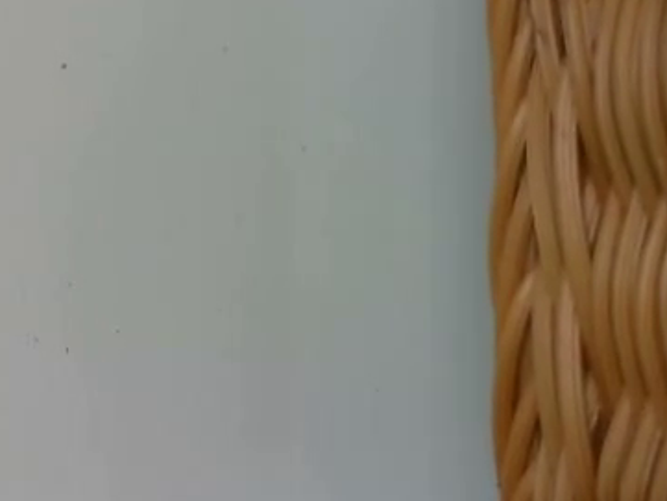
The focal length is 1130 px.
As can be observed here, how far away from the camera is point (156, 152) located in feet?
0.819

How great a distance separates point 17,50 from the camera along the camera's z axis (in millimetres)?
234

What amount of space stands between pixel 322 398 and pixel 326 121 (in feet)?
0.219

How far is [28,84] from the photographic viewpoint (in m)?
0.235

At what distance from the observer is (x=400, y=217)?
0.932ft

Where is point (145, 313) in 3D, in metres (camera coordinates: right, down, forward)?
(-0.041, 0.014, 0.247)

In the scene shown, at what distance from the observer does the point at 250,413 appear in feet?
0.850

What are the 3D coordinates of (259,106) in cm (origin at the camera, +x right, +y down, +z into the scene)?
(-1.7, -3.4, 26.4)

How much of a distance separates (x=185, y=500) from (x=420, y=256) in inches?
3.36

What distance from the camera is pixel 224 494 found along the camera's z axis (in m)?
0.255

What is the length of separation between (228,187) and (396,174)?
0.156 feet

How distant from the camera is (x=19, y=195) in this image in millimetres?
233

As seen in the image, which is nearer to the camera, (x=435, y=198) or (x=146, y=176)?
(x=146, y=176)

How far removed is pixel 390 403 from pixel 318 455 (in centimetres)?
2.4

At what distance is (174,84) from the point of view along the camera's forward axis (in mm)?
253

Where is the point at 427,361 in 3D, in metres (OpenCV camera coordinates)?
(0.024, 0.028, 0.287)

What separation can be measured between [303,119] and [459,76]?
49mm

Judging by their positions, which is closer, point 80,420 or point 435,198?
point 80,420

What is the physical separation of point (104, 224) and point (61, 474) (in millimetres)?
54

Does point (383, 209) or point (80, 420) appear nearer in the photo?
point (80, 420)

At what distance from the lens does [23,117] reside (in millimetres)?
234
